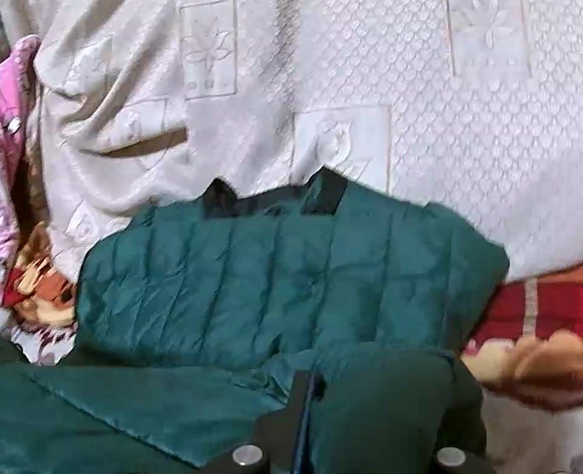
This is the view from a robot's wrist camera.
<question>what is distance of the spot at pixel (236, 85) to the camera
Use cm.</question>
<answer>41.2 cm</answer>
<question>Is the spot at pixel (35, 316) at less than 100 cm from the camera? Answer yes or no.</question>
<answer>Yes</answer>
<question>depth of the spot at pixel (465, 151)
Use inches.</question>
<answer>13.2 in</answer>
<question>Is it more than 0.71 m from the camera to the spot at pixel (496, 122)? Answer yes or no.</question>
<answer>No</answer>
